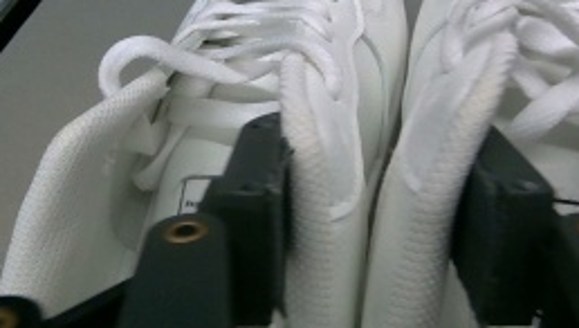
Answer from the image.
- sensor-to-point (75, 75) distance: 0.277 m
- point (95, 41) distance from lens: 0.285 m
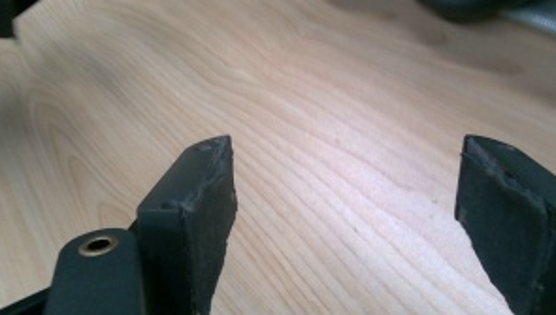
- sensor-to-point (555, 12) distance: 0.216 m
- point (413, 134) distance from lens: 0.218 m
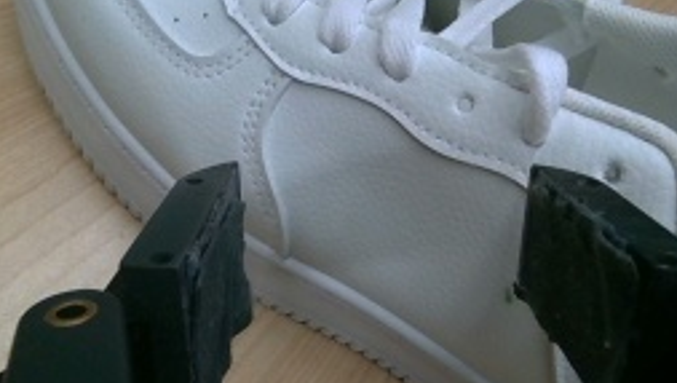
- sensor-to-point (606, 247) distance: 0.079 m
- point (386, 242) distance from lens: 0.140 m
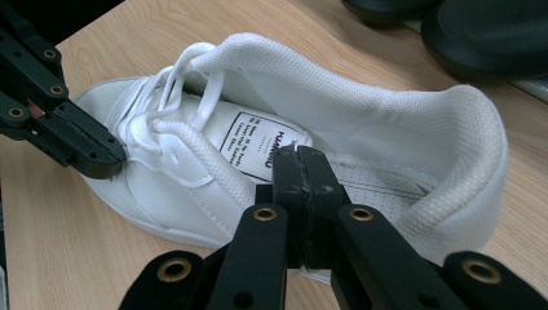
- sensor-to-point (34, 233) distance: 0.231 m
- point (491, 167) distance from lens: 0.083 m
